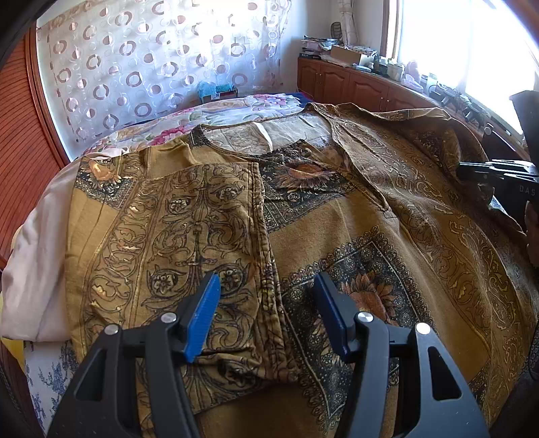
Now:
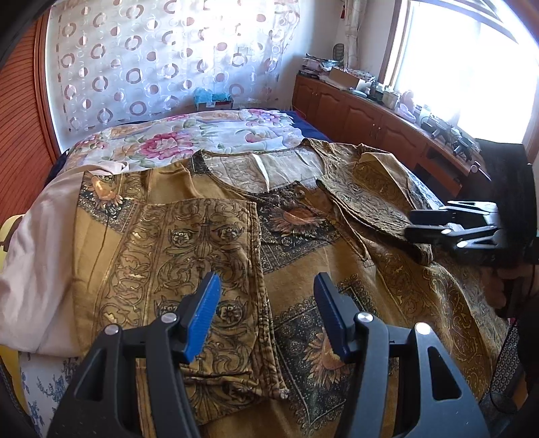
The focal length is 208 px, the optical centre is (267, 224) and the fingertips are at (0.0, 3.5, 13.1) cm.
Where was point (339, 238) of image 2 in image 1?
[353, 189]
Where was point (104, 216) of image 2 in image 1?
[101, 195]
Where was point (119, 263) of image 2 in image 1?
[113, 236]
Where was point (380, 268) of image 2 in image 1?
[403, 221]
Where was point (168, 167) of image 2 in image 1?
[168, 144]
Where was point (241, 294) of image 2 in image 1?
[242, 256]
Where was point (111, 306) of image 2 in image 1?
[100, 278]
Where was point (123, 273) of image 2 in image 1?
[116, 245]
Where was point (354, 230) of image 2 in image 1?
[369, 181]
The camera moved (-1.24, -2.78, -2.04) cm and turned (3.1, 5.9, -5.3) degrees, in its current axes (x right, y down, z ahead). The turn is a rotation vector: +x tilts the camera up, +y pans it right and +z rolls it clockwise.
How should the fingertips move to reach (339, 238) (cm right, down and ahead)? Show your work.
In image 1: (353, 189)
Lens distortion: too large to triangulate
Depth by eye ≈ 19.2 cm
Right of the camera ≈ 7.0 cm
Down from the camera ≈ 1.4 cm
From the fingertips = (right, down, depth) - fingertips = (7.0, 1.4, 19.2) - (0.0, 3.5, 13.1) = (7.0, -2.1, 6.1) cm
Between the fingers? no
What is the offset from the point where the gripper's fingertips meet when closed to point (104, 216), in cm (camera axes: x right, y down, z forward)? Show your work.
In image 1: (101, 195)
Lens distortion: too large to triangulate
Depth by eye ≈ 15.2 cm
Right of the camera ≈ -15.4 cm
Down from the camera ≈ -0.7 cm
From the fingertips = (right, down, depth) - fingertips = (-15.4, -0.7, 15.2) - (0.0, 3.5, 13.1) = (-15.4, -4.2, 2.1) cm
Between the fingers? no
